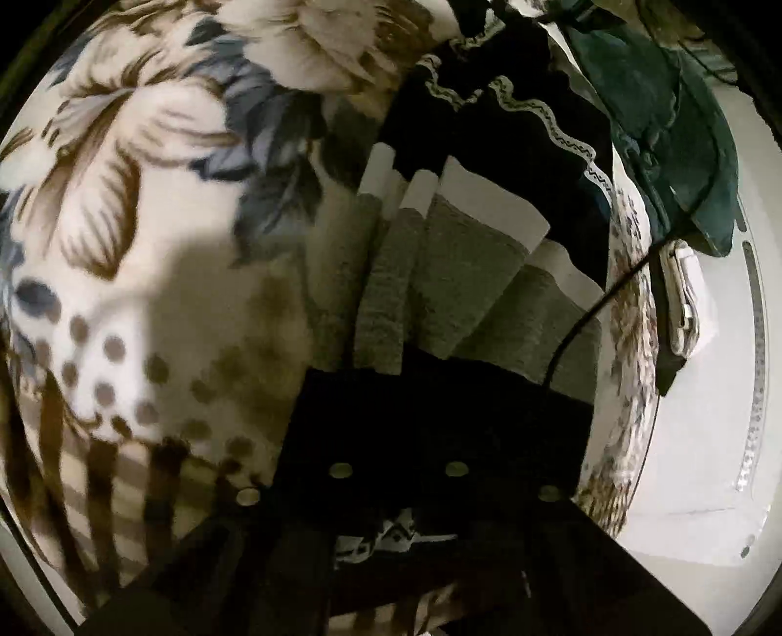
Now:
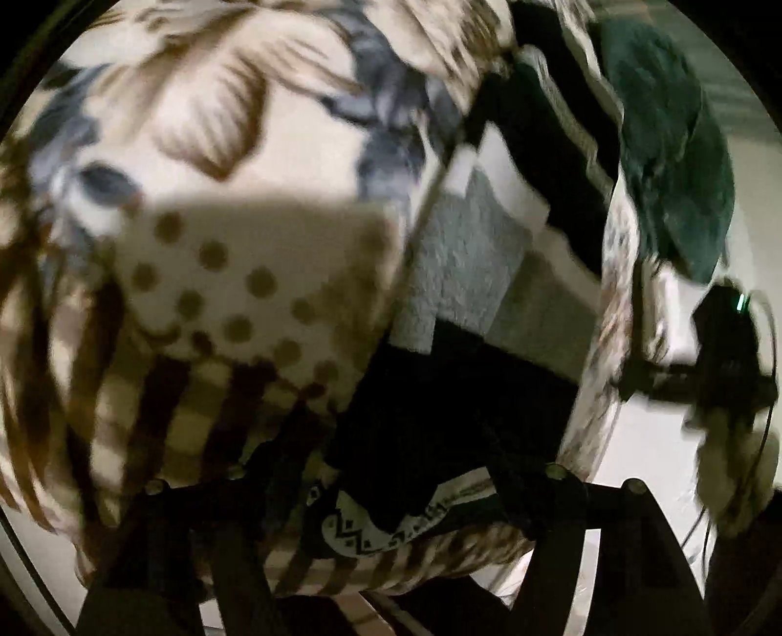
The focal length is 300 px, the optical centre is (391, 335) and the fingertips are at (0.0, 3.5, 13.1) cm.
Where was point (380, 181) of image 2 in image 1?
[264, 234]
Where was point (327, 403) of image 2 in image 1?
[249, 477]
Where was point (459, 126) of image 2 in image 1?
[370, 140]
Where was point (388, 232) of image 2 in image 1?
[279, 290]
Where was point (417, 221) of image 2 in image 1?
[320, 268]
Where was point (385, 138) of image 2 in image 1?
[267, 184]
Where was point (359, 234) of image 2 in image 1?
[245, 299]
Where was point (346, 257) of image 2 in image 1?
[236, 327]
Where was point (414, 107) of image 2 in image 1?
[303, 137]
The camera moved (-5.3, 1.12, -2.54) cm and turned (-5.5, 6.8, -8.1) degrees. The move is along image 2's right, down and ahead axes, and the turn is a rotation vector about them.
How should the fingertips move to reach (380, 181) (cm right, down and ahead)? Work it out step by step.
Match in image 1: (264, 234)
Lens distortion: too large to triangulate
Estimated depth ~ 12.4 cm
Right of the camera ~ -0.5 cm
Down from the camera ~ -7.0 cm
From the fingertips = (right, down, depth) - fingertips = (-0.5, -7.0, 12.4) - (0.0, 3.5, 13.1) = (-0.5, -10.5, -0.7) cm
Would closing now pinch that exact spot? no
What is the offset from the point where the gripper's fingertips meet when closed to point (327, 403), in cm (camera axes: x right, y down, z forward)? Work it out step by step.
Match in image 1: (249, 477)
Lens distortion: too large to triangulate
Estimated depth ~ 12.9 cm
Right of the camera ~ -2.9 cm
Down from the camera ~ 3.1 cm
From the fingertips = (right, down, depth) - fingertips = (-2.9, 3.1, 12.9) - (0.0, 3.5, 13.1) = (-2.9, -0.4, -0.2) cm
Would closing now pinch that exact spot? maybe
